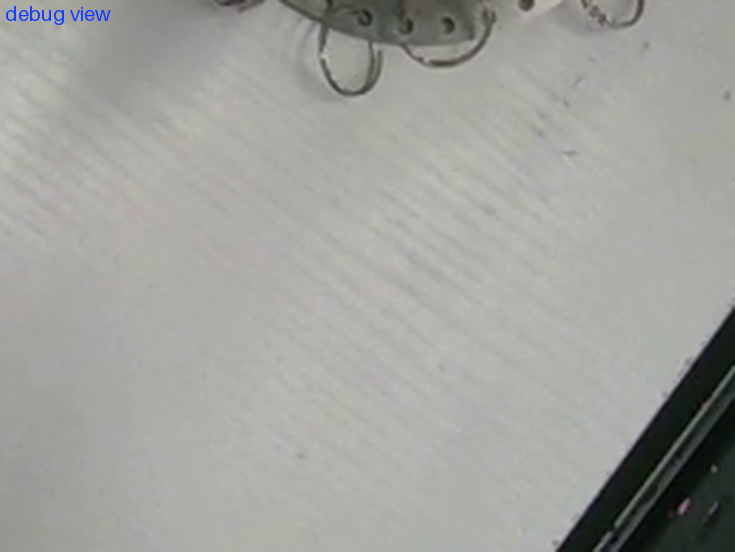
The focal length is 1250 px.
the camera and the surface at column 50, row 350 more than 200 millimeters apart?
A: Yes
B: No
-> A
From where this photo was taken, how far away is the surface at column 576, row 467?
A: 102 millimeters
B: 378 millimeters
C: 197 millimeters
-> B
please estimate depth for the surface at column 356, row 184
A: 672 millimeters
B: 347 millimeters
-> B
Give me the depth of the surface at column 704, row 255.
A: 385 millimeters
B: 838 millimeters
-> A
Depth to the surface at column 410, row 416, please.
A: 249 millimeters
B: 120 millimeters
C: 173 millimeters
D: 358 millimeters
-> D
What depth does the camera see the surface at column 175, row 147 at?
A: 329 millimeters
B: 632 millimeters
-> A
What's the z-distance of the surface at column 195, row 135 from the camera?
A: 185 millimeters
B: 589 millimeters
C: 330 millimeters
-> C
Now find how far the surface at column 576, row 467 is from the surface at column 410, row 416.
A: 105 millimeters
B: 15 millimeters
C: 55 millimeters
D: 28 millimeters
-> C
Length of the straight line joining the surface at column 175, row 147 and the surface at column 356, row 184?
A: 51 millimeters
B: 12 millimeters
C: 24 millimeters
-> A
